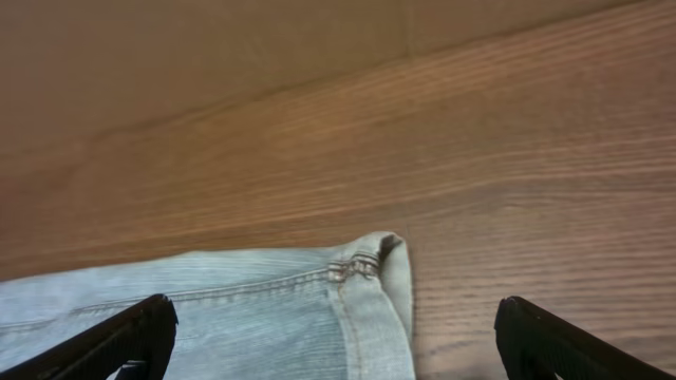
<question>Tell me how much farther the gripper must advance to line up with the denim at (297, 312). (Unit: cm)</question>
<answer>10.5 centimetres</answer>
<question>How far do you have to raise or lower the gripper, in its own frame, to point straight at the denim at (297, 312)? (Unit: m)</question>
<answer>down by 0.103 metres</answer>
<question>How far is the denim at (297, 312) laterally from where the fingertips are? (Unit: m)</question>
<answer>left by 0.026 metres</answer>
